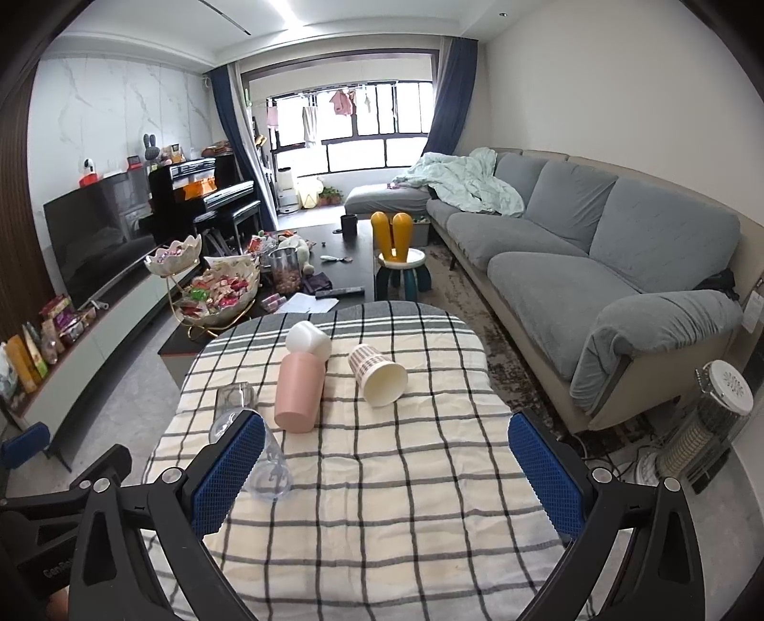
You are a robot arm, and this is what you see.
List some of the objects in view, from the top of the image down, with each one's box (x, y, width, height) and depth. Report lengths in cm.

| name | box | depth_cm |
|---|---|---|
| light green blanket | [393, 147, 132, 69] | 198.1 |
| gray sofa | [344, 184, 86, 35] | 241.5 |
| yellow bunny-ear stool | [371, 212, 61, 90] | 151.7 |
| black mug | [340, 214, 18, 23] | 147.3 |
| candy bowl | [144, 236, 58, 42] | 62.6 |
| glass jar | [270, 248, 32, 47] | 91.2 |
| candy bowl | [175, 256, 85, 72] | 76.7 |
| paper cup | [286, 321, 46, 42] | 49.1 |
| paper cup | [348, 343, 60, 64] | 41.6 |
| pink tumbler | [275, 352, 51, 81] | 39.9 |

